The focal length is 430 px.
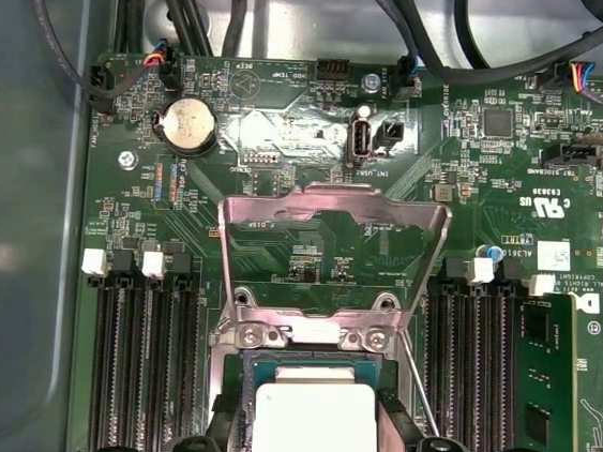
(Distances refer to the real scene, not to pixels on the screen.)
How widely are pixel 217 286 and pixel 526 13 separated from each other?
0.181 metres

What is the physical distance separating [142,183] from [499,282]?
138 mm

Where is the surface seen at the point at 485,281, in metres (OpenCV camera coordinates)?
(0.064, 0.019, 0.150)

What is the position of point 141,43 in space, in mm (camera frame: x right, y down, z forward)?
(-70, -80, 185)

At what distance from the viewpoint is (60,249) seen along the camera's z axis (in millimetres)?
150

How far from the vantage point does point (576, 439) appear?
13.0 cm

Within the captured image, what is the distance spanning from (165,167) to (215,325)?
0.064 m

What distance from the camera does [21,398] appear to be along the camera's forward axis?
128 millimetres

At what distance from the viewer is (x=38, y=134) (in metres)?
0.134

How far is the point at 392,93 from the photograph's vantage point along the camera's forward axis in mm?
173

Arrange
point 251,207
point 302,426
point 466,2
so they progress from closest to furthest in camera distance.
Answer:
point 302,426, point 251,207, point 466,2

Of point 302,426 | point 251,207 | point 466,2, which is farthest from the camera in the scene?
point 466,2

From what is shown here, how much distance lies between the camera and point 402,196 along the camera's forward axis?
0.169 metres

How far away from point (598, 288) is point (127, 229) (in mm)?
185

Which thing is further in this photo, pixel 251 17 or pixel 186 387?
pixel 251 17

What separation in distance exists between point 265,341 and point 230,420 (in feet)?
0.106

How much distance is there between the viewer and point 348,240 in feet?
0.543

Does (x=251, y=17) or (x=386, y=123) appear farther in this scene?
(x=251, y=17)

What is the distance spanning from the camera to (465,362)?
0.160 metres

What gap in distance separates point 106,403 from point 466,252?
0.483 ft

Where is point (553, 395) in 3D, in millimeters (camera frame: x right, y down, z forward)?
(82, 56, 140)

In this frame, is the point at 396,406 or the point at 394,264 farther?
the point at 394,264

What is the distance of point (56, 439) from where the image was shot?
14.7cm
